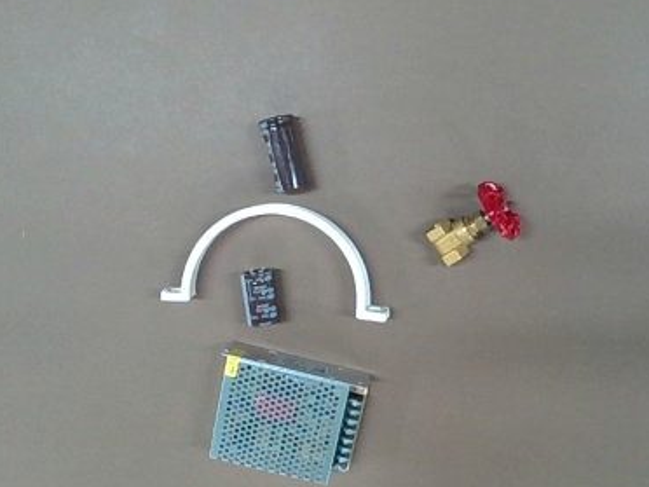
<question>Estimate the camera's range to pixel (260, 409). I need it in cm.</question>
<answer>58.6</answer>
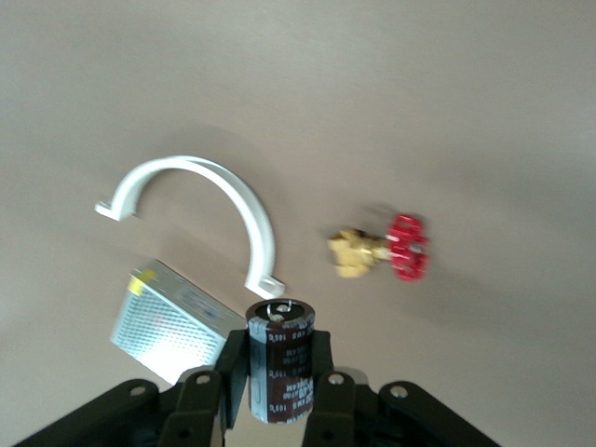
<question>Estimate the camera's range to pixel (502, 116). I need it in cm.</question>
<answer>25.1</answer>
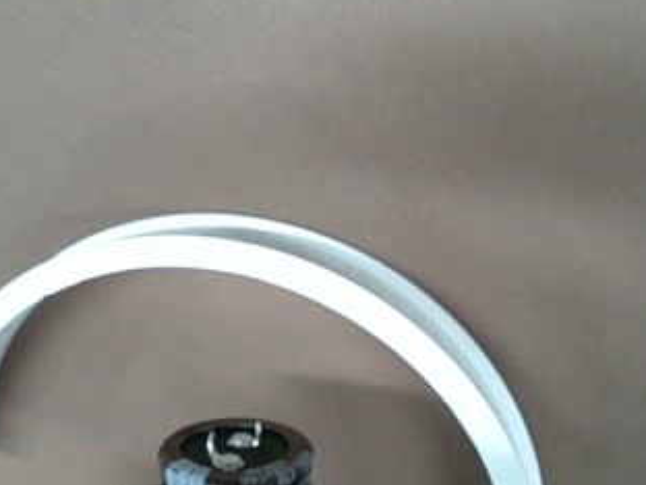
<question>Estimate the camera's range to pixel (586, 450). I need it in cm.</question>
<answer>19.3</answer>
